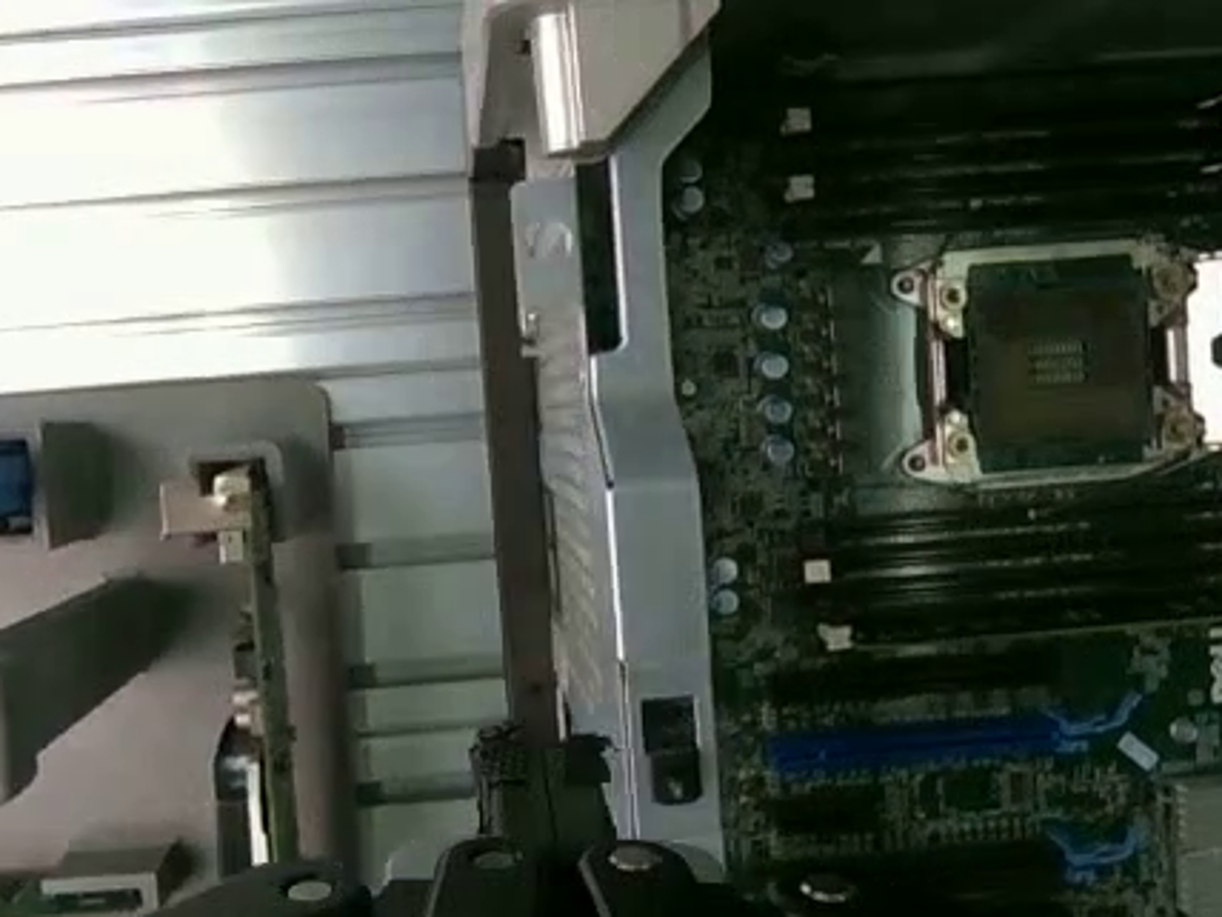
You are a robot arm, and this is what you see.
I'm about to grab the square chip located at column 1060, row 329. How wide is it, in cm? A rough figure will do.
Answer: It's about 6 cm across.
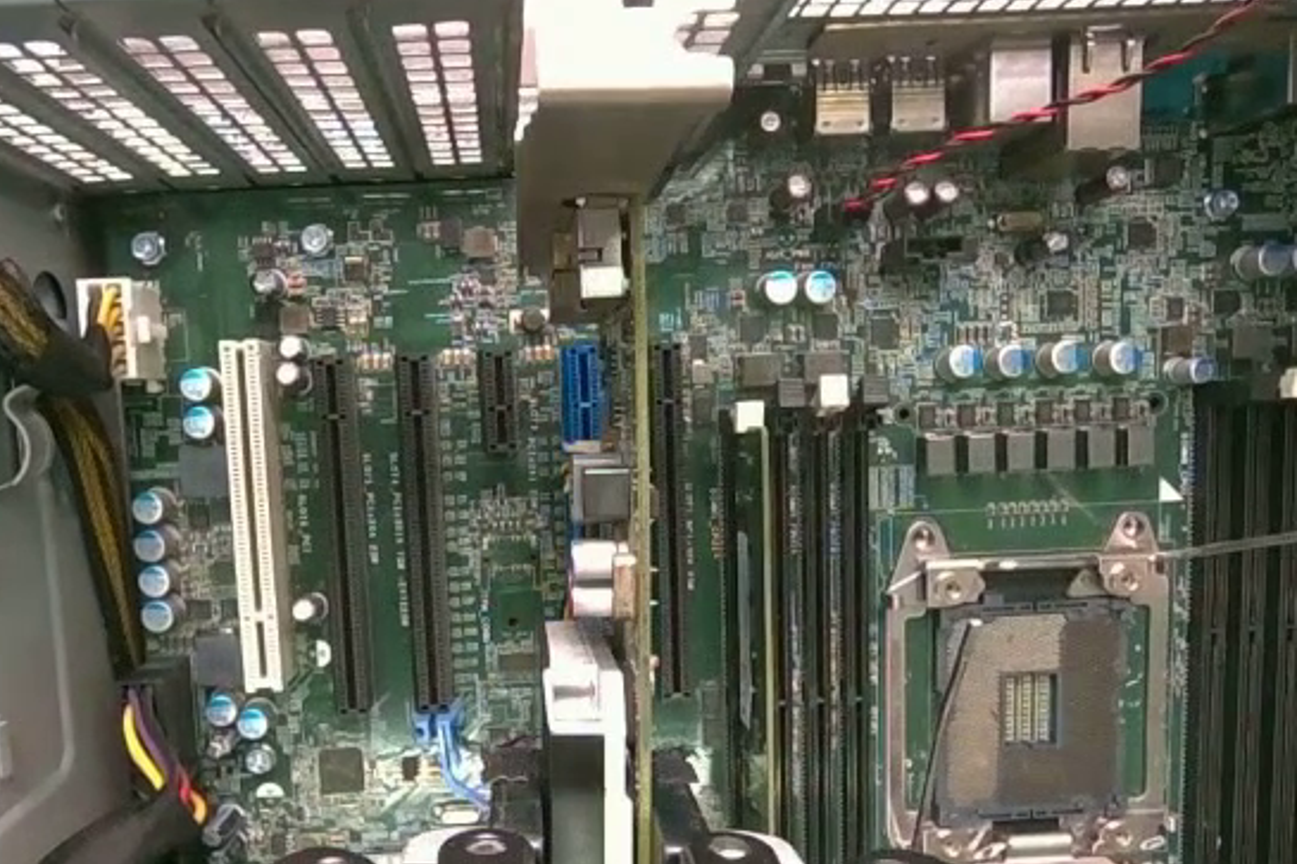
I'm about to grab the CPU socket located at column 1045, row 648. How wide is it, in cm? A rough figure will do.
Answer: It's about 8 cm across.
